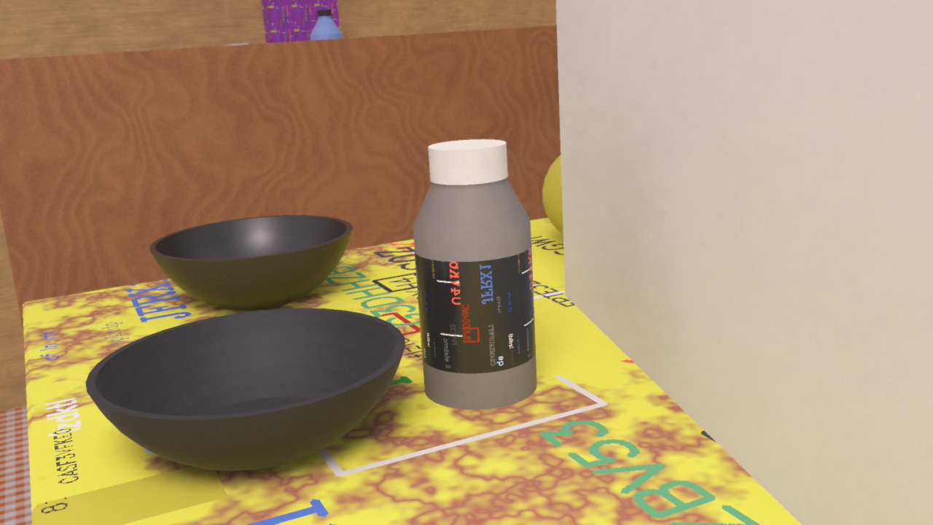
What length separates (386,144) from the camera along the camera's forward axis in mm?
866

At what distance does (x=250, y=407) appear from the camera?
358mm

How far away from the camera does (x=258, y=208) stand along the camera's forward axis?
0.825m

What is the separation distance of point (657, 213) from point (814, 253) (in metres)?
0.110

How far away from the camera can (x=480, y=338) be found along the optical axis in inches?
13.61

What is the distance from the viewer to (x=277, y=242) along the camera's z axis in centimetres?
56.3

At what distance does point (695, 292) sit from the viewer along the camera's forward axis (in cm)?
32.0

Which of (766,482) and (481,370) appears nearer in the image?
(766,482)

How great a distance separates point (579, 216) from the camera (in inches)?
17.80

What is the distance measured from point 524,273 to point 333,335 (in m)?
0.085

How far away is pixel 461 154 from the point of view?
33.6 centimetres

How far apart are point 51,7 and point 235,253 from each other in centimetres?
213.7

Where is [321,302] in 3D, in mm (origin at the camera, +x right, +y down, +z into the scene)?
(-81, 22, 507)

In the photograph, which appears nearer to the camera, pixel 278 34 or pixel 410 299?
pixel 410 299

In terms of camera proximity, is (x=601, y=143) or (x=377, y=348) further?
(x=601, y=143)

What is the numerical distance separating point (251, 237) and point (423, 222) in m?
0.246

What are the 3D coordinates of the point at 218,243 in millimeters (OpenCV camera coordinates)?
(-151, -11, 554)

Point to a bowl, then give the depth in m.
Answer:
(248,381), 0.371 m
